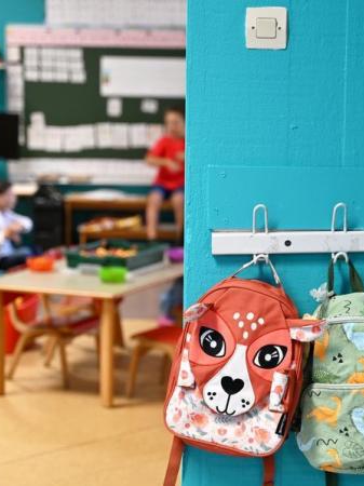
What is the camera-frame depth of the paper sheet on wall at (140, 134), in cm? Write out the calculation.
Opposite edges: (139, 123), (139, 148)
Real size parallel to the image plane ≈ 21.9 cm
Size in the image = 148 - 123 = 25 px
Focal length ≈ 850 px
Depth = focal length · real size / size in the image = 850 · 21.9 / 25 = 744.6 cm
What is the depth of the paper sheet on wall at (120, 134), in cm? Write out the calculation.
Opposite edges: (120, 123), (120, 149)
Real size parallel to the image plane ≈ 23.0 cm
Size in the image = 149 - 123 = 26 px
Depth = focal length · real size / size in the image = 850 · 23.0 / 26 = 751.9 cm
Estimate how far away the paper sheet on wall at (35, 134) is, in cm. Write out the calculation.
Opposite edges: (36, 121), (36, 151)
Real size parallel to the image plane ≈ 27.3 cm
Size in the image = 151 - 121 = 30 px
Depth = focal length · real size / size in the image = 850 · 27.3 / 30 = 773.5 cm
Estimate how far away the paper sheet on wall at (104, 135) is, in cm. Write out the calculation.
Opposite edges: (104, 122), (104, 148)
Real size parallel to the image plane ≈ 23.1 cm
Size in the image = 148 - 122 = 26 px
Depth = focal length · real size / size in the image = 850 · 23.1 / 26 = 755.2 cm
